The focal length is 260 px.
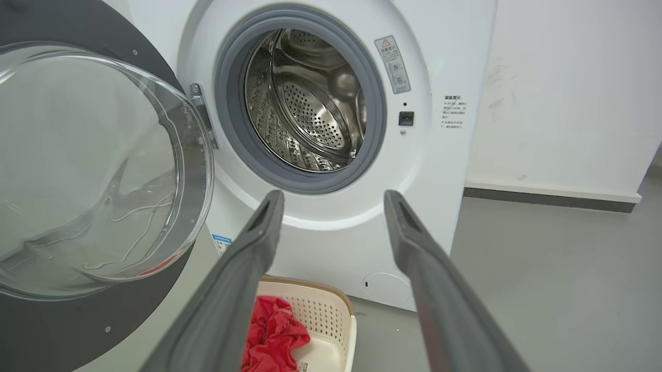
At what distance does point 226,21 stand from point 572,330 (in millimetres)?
944

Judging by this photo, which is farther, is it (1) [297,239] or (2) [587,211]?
(2) [587,211]

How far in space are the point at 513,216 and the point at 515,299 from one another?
1.205 feet

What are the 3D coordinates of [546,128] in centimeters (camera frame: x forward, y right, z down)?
(80.8, 70.9, -17.4)

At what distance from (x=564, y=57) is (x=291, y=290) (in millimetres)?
980

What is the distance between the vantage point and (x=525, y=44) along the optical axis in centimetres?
72.5

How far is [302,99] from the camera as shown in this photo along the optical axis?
0.821m

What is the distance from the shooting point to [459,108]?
35.0 centimetres

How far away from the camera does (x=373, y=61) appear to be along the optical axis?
37.8cm

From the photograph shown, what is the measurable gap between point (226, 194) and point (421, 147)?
44.4cm

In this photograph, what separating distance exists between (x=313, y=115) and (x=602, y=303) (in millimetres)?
913

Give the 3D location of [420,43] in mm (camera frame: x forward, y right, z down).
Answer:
(328, 120, -180)

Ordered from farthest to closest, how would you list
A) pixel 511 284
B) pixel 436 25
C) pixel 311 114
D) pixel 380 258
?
pixel 311 114 → pixel 511 284 → pixel 380 258 → pixel 436 25

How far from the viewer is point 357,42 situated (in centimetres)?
37.2

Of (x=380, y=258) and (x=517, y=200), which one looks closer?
(x=380, y=258)

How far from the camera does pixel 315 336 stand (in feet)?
1.874

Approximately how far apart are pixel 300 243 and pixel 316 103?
0.454 meters

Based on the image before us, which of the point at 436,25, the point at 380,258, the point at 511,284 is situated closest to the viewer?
the point at 436,25

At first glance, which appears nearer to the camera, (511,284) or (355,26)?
(355,26)

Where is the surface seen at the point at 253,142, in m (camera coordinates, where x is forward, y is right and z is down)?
(0.576, -0.166, -0.090)

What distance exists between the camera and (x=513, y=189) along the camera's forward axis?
3.026 ft

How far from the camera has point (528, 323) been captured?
1.864 ft

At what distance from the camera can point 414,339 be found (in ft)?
1.850
